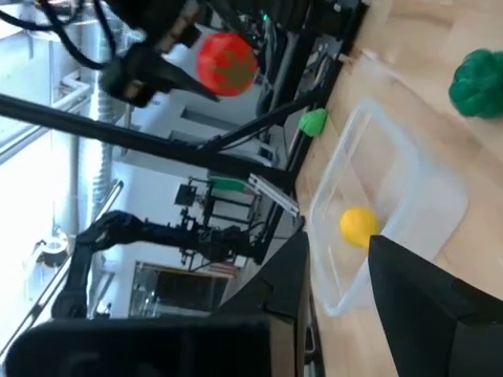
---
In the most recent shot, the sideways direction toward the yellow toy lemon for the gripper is right.
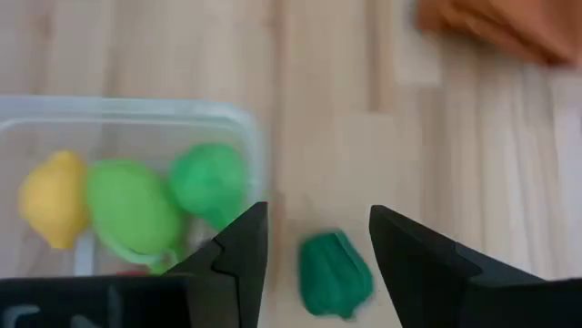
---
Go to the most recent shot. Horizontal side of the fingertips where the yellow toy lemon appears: left
